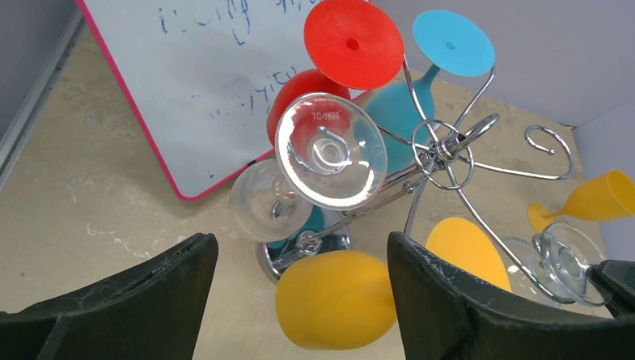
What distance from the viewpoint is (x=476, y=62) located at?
28.5 cm

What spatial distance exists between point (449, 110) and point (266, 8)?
0.487 metres

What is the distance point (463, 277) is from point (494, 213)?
26.77 inches

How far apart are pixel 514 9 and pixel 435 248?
0.648 metres

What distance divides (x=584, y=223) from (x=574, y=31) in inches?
16.55

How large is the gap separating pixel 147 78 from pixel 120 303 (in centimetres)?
35.7

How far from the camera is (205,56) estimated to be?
0.411 metres

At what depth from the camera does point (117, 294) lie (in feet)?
0.261

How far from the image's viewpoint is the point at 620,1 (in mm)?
610

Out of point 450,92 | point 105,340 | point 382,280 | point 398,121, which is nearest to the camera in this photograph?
point 105,340

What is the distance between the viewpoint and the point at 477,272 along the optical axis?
199mm

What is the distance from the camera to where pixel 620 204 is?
1.901ft

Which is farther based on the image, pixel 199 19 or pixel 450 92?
pixel 450 92

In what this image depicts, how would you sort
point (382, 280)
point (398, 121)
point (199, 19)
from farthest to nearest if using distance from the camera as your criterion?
point (199, 19) → point (398, 121) → point (382, 280)

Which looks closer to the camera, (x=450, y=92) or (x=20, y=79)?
(x=20, y=79)

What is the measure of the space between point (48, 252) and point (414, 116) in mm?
452

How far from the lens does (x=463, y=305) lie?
74mm

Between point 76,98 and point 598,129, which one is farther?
point 598,129

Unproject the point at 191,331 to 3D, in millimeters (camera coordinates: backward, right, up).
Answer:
(-118, -43, -52)

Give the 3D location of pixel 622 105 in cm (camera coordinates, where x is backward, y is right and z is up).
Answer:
(-84.4, 75.2, 18.3)

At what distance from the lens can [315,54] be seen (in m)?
0.235

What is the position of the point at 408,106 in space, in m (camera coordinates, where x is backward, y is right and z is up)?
(-0.353, 0.092, 0.075)

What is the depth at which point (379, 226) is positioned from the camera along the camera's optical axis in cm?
58.8
